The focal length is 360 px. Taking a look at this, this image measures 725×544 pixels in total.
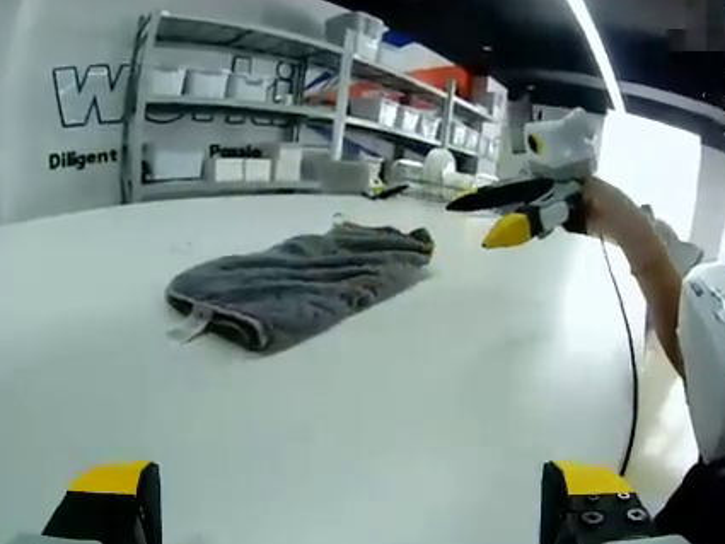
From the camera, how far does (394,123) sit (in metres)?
3.292

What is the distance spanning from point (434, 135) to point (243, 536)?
4.082 meters

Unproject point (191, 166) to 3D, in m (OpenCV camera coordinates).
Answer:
(-1.196, -0.778, 2.293)

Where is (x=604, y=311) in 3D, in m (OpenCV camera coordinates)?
(0.388, 0.052, 0.481)

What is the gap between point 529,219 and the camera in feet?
1.065

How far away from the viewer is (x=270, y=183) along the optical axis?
2646 mm

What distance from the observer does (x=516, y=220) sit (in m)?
0.321

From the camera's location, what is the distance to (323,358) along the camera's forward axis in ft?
0.891

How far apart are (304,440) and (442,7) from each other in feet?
13.951

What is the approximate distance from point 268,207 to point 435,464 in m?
0.923

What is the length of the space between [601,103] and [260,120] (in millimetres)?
5493

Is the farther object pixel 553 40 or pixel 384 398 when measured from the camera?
pixel 553 40

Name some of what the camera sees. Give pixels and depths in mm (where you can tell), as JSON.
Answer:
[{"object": "white table", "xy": [307, 447], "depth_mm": 179}, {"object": "white wall", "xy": [52, 89]}]

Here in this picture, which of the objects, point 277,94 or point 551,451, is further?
point 277,94

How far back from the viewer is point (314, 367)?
0.847 feet

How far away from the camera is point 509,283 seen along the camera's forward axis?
543 mm

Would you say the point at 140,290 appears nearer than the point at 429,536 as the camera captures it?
No

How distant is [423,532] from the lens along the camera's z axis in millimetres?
131
